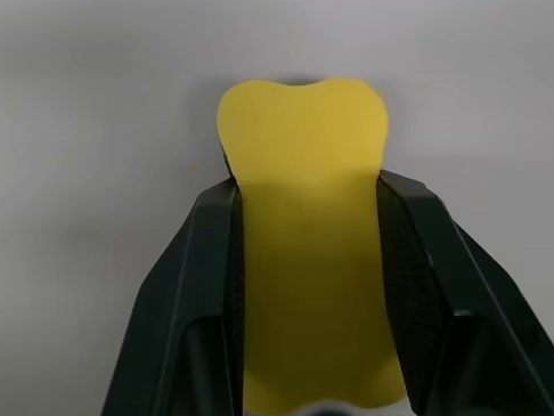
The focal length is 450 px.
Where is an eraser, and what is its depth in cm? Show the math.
Pixel: (304, 220)
Opposite edges: (299, 86), (328, 401)
Apparent span = sqrt((328 - 299)^2 + (401 - 86)^2) = 316 px
Actual span ≈ 6.2 cm
Depth = focal length * actual span / apparent span = 450 * 6.2 / 316 = 8.8 cm
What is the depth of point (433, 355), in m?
0.064
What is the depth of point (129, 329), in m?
0.060
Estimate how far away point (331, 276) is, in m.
0.086
